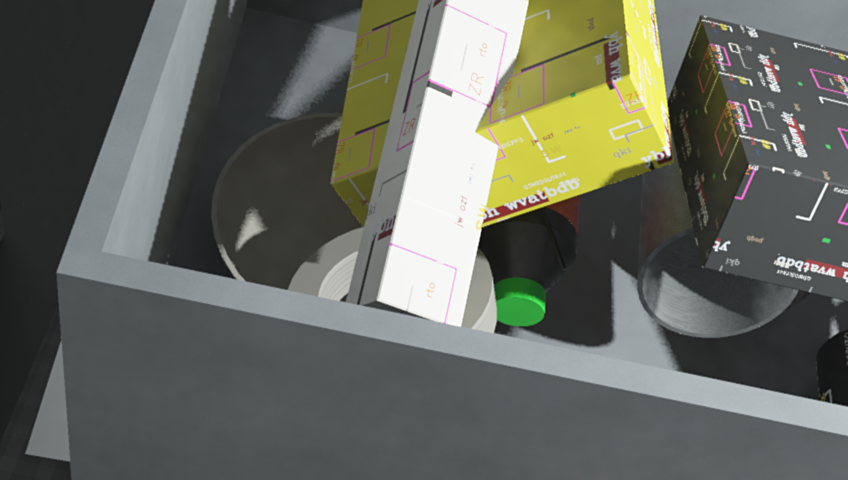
Give me the range from the camera to the surface at (471,41). [cm]
59.8 centimetres
I'd like to know the distance between the surface at (790,251) and the surface at (471,41). [cm]
18.2 centimetres
Compute the depth of the surface at (654,345) in camera coordinates. [cm]
77.7 centimetres
